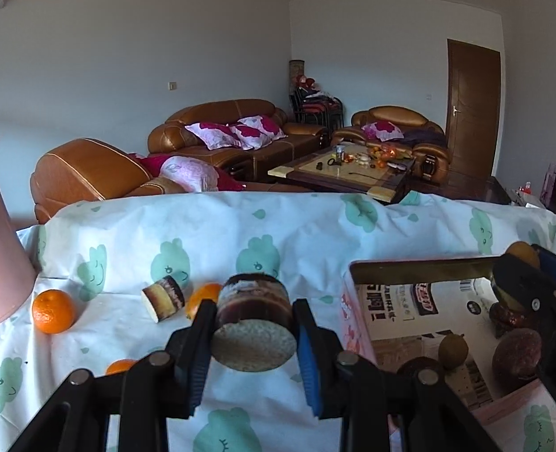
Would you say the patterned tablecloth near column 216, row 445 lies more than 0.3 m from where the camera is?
no
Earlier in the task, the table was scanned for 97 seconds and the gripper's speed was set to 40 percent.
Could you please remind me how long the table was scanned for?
The table was scanned for 97 seconds.
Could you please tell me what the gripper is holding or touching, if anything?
A dark, rounded object with a pale face
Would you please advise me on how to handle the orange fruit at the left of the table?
Grip it gently to avoid bruising it.
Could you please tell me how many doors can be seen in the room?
There is one door in view.
